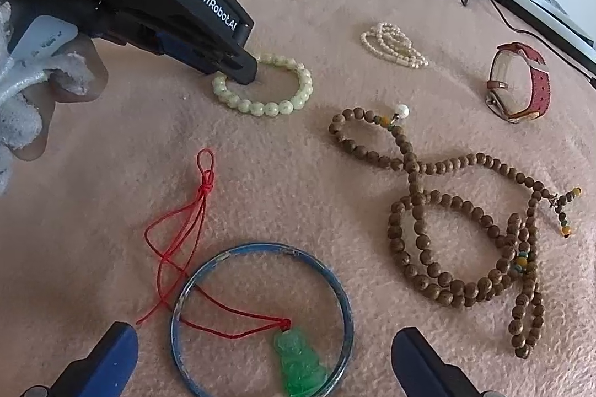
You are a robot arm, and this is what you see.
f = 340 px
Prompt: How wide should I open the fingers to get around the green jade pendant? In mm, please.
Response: 14

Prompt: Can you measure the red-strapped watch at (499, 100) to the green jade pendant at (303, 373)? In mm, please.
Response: 230

